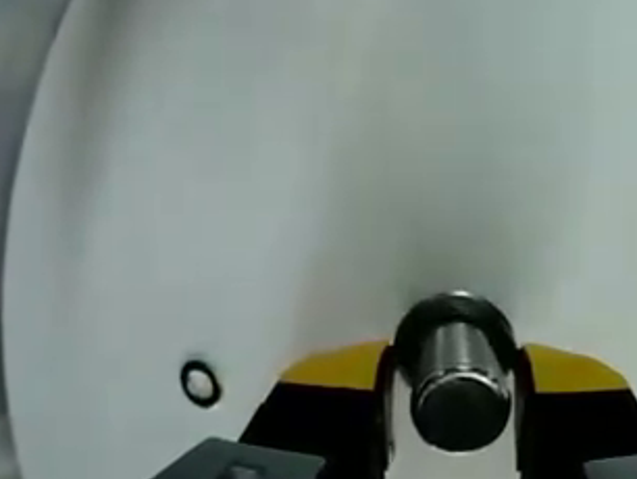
Operator: How much distance separates the camera from point (381,101)? No need to be exact.
Robot: It's about 15 cm away.
Operator: How much is the distance from point (163,388) to point (157,73)? No need to be exact.
Robot: roughly 13 cm
Operator: How far off is point (163,388) from whoever took this picture? No need to be exact.
Robot: Somewhere near 17 cm.
Operator: need distance point (288,7) to point (381,101)
No need to be exact.
Robot: 6 cm
Operator: What is the Euclidean distance between point (86,51) and point (134,48)? No need to be exact.
Robot: I get 4 cm.
